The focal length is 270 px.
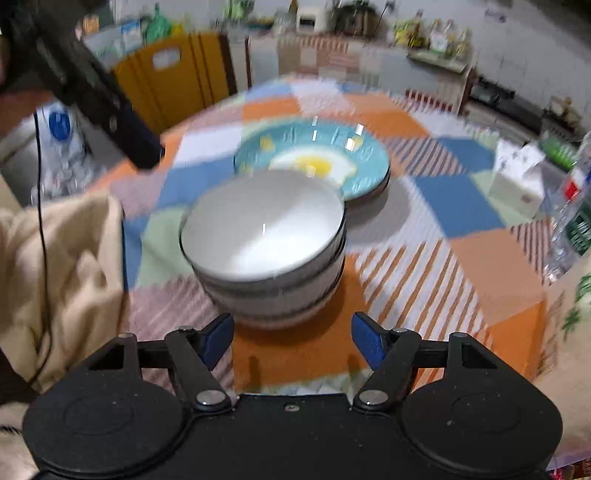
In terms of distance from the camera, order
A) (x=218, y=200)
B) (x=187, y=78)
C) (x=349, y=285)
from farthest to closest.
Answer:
(x=187, y=78) → (x=349, y=285) → (x=218, y=200)

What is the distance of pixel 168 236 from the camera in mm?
319

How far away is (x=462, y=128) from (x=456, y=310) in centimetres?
47.8

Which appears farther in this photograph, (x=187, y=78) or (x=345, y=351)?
(x=187, y=78)

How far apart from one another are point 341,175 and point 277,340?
0.716ft

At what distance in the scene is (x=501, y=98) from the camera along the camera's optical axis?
863 millimetres

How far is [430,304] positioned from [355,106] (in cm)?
47.7

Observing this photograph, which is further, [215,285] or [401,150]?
[401,150]

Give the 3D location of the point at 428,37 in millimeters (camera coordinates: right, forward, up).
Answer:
(773, 1036, 1232)

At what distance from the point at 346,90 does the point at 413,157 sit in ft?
1.11

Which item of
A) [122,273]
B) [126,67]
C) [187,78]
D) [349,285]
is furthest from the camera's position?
[187,78]

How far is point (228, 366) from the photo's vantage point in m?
0.22

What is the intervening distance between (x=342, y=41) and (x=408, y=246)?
4.646 feet

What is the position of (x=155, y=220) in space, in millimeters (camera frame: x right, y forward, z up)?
(-183, 338, 47)

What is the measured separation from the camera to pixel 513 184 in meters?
0.30

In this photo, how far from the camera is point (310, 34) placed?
1272 mm

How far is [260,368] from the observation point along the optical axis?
0.22m

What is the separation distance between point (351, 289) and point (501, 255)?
0.21m

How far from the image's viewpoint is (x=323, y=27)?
1228 millimetres

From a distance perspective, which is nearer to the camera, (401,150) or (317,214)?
(317,214)

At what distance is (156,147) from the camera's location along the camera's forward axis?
13.7cm

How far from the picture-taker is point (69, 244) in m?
0.27

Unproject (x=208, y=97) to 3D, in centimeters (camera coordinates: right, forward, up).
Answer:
(-25.6, 72.7, 49.3)
